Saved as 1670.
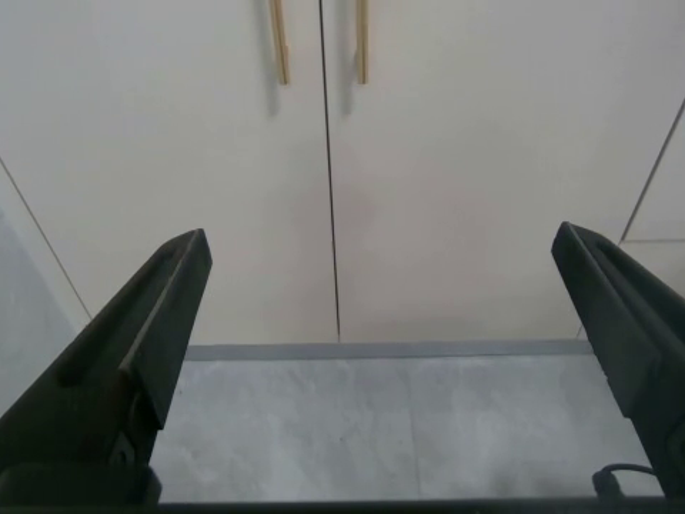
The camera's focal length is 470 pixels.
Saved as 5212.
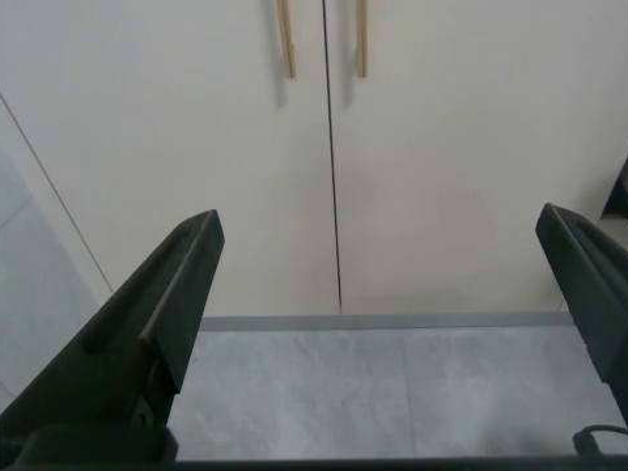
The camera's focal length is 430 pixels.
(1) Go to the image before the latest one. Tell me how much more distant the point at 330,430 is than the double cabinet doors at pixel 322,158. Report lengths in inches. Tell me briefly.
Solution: It's 8.6 in deeper.
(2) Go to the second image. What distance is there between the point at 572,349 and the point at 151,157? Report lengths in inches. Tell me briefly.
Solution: It comes to 32.3 in.
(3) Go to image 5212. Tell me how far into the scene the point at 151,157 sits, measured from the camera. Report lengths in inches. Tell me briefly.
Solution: That's 22.3 in.
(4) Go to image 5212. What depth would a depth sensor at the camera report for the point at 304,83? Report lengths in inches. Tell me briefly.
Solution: The camera is 19.4 in from the point at 304,83.
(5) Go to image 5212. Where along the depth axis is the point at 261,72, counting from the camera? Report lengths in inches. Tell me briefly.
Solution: Somewhere near 19.2 in.
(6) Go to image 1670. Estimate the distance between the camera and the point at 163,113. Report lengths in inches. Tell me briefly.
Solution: I'd say 19.9 in.
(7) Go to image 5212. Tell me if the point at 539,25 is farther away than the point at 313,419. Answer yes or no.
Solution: no
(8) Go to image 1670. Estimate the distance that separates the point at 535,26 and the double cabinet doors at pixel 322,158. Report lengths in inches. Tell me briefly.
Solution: About 10.2 in apart.
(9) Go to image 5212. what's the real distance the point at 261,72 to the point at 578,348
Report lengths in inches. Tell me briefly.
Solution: It comes to 30.5 in.
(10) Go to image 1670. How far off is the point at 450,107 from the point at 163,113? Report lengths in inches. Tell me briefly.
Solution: That's roughly 12.4 in.
